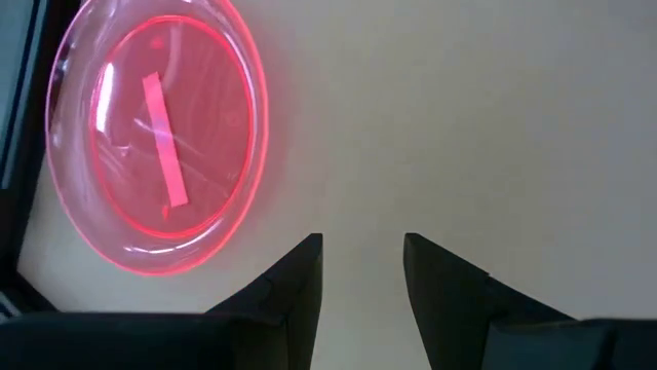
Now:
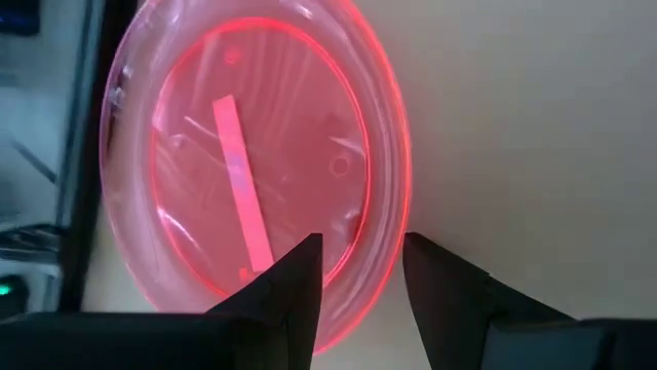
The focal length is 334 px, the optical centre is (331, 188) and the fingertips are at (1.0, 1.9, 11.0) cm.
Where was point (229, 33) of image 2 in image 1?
[154, 26]
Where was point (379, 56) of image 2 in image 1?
[249, 46]
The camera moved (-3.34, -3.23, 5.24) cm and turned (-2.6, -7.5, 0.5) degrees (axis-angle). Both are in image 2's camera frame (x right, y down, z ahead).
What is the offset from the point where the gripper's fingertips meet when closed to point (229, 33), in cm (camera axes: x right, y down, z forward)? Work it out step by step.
Same point in image 1: (154, 26)
Lens distortion: small, but the parallax is too slight for a reliable depth
Depth ≈ 13.1 cm
Right of the camera = (x - centre x) · depth / focal length = (229 - 331) · 13.1 / 334 = -4.0 cm
Down from the camera = (y - centre y) · depth / focal length = (33 - 188) · 13.1 / 334 = -6.1 cm
From the fingertips = (right, down, depth) - fingertips = (-4.0, -6.1, 13.1) - (1.0, 1.9, 11.0) = (-5.0, -8.0, 2.1) cm
Between the fingers? no
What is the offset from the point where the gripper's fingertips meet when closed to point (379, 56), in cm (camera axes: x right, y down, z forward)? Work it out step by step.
Same point in image 1: (249, 46)
Lens distortion: small
Corrected for the turn = (249, 46) rotated by (2.6, 7.5, -0.5) degrees = (292, 32)
Shift in x = 292 - 379 = -87 px
Pixels from centre = 292 - 331 = -39 px
Depth = (focal length · move right - pixels from centre · move ahead) / shift = (334 · (-3.34) - (-39) · 5.24) / (-87) = (-1115.56 - (-204.36)) / (-87) = -911.2 / (-87) = 10.5 cm
Right of the camera = (x - centre x) · depth / focal length = (379 - 331) · 10.5 / 334 = 1.5 cm
Down from the camera = (y - centre y) · depth / focal length = (56 - 188) · 10.5 / 334 = -4.1 cm
From the fingertips = (right, down, depth) - fingertips = (1.5, -4.1, 10.5) - (1.0, 1.9, 11.0) = (0.5, -6.0, -0.5) cm
Between the fingers? no
